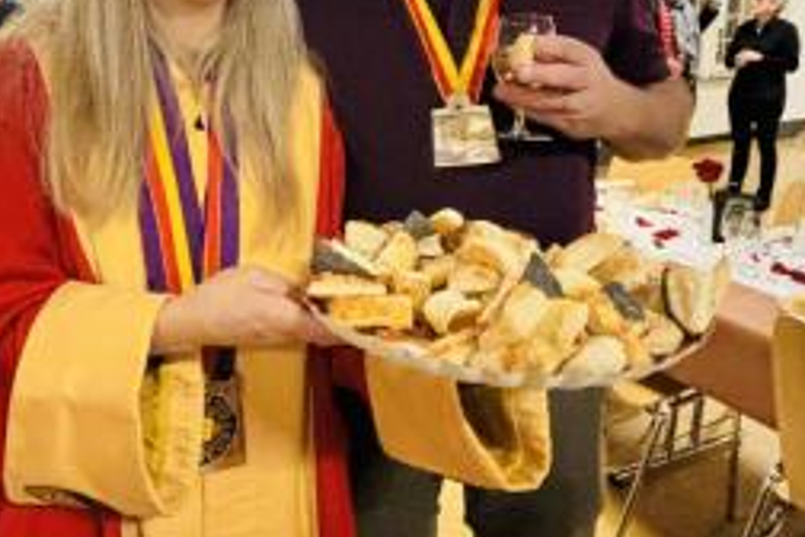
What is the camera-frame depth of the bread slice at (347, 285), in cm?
81.0
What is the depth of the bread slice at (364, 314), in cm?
79.7
